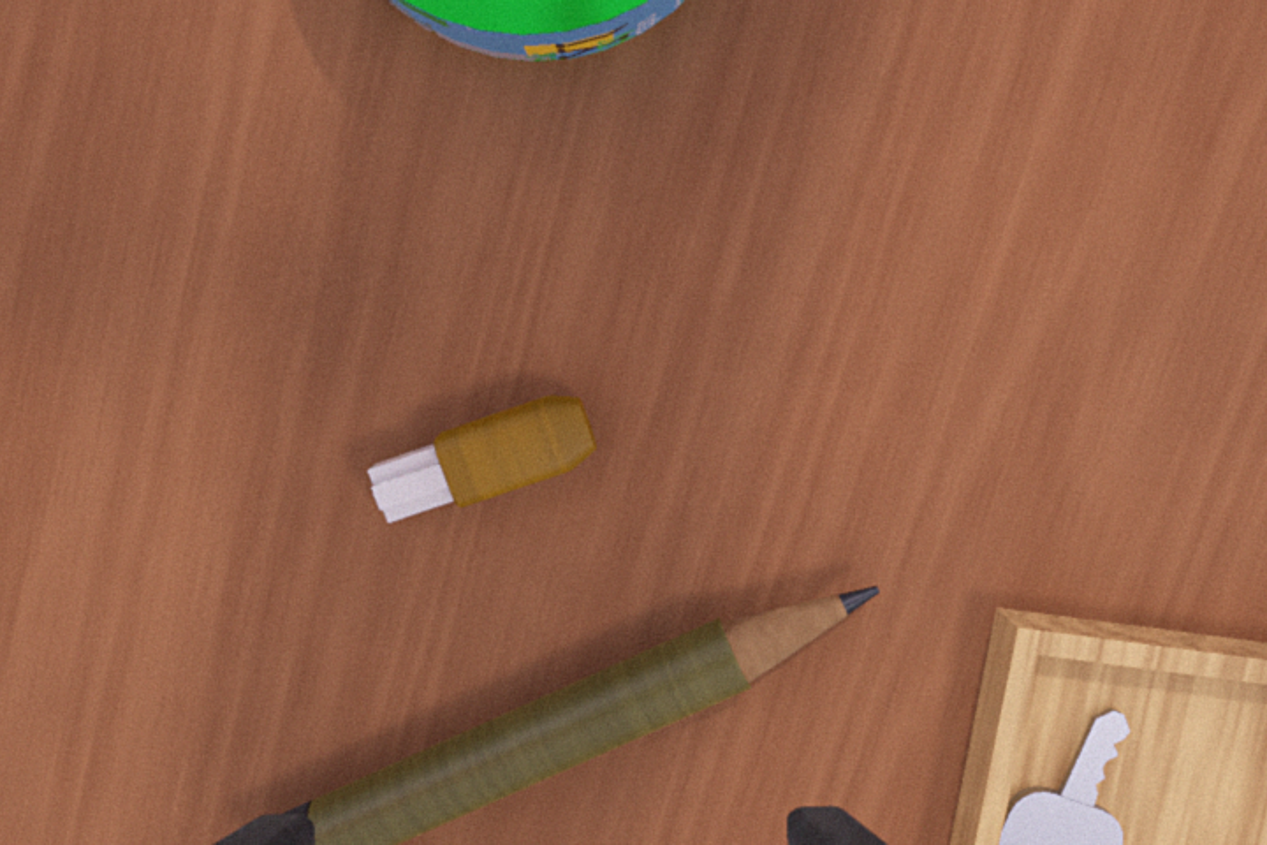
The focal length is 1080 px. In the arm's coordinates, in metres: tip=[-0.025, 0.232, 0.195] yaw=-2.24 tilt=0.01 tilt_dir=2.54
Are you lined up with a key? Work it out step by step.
Key: at (1074, 796)
Where the gripper would land: (581, 558)
Error right in the picture ≈ 0.106 m
Error up in the picture ≈ -0.054 m
Picture right, in the arm's axes = (cos(yaw), sin(yaw)) = (cos(-2.24), sin(-2.24)) = (-0.620, -0.784)
Picture up, in the arm's axes = (-sin(yaw), cos(yaw)) = (0.784, -0.620)
Move = error right × picture right + error up × picture up = 0.106 × (-0.620, -0.784) + (-0.054) × (0.784, -0.620) = (-0.108, -0.050) m
Target = tip + move = (-0.025, 0.232) + (-0.108, -0.050) = (-0.133, 0.182) m
Distance to move = √((-0.108)² + (-0.050)²) = 0.119 m
Lined up (within 0.02 m)? 0.119 ≥ 0.02, so no
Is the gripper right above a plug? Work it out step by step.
Plug: at (486, 458)
Where the gripper would land: (581, 558)
Error right in the picture ≈ -0.018 m
Error up in the picture ≈ 0.025 m
Picture right, in the arm's axes = (cos(yaw), sin(yaw)) = (cos(-2.24), sin(-2.24)) = (-0.620, -0.784)
Picture up, in the arm's axes = (-sin(yaw), cos(yaw)) = (0.784, -0.620)
Move = error right × picture right + error up × picture up = -0.018 × (-0.620, -0.784) + 0.025 × (0.784, -0.620) = (0.031, -0.001) m
Target = tip + move = (-0.025, 0.232) + (0.031, -0.001) = (0.006, 0.231) m
Distance to move = √(0.031² + (-0.001)²) = 0.031 m
Lined up (within 0.02 m)? 0.031 ≥ 0.02, so no
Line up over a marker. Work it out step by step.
Marker: at (571, 726)
Where the gripper would land: (581, 558)
Error right in the picture ≈ -0.002 m
Error up in the picture ≈ -0.031 m
Picture right, in the arm's axes = (cos(yaw), sin(yaw)) = (cos(-2.24), sin(-2.24)) = (-0.620, -0.784)
Picture up, in the arm's axes = (-sin(yaw), cos(yaw)) = (0.784, -0.620)
Move = error right × picture right + error up × picture up = -0.002 × (-0.620, -0.784) + (-0.031) × (0.784, -0.620) = (-0.023, 0.021) m
Target = tip + move = (-0.025, 0.232) + (-0.023, 0.021) = (-0.048, 0.253) m
Distance to move = √((-0.023)² + 0.021²) = 0.031 m
Lined up before the move (within 0.02 m)? 0.031 ≥ 0.02, so no
